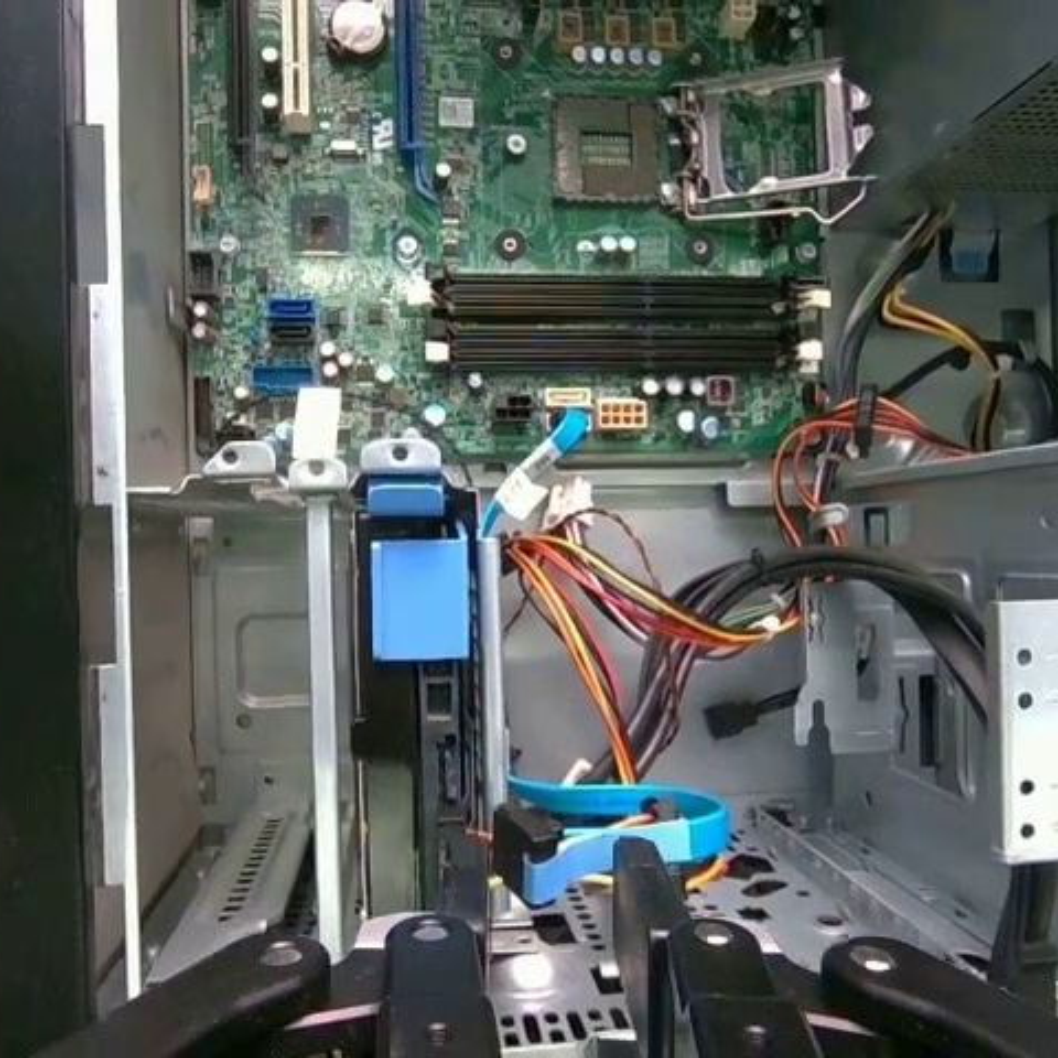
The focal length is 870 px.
### gripper aperture needed for the square chip at (607, 137) in millimetres?
40

### Give an estimate of the distance between the square chip at (607, 137) and the motherboard at (439, 230). [millimetres]
75

